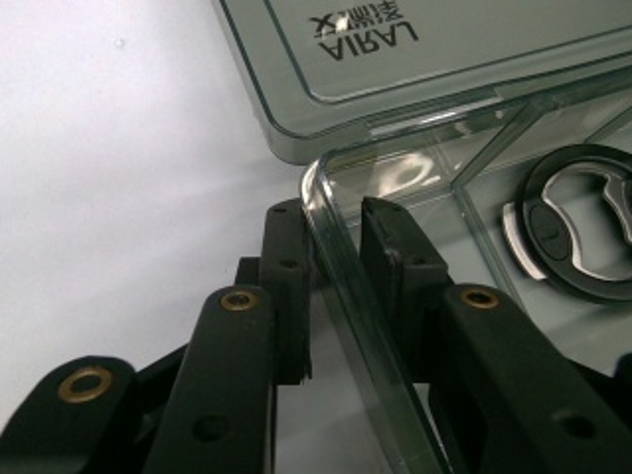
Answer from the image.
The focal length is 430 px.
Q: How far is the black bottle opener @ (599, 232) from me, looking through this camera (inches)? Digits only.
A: 5.0
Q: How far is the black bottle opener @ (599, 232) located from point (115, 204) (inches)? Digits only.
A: 5.4
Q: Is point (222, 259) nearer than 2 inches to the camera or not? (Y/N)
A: N.
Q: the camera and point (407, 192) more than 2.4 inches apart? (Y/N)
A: Y.
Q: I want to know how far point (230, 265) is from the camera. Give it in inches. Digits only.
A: 4.3
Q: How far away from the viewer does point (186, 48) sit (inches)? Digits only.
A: 5.1
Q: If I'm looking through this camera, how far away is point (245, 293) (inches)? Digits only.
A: 2.8
